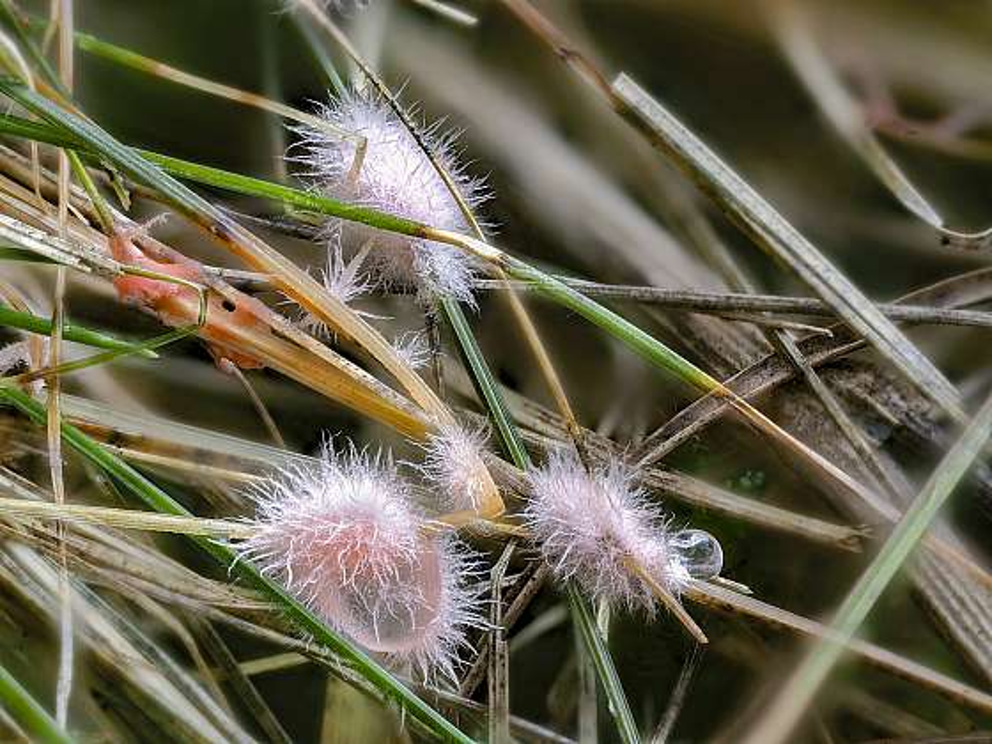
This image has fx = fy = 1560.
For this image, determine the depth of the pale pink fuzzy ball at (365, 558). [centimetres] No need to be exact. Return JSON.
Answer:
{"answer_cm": 6}
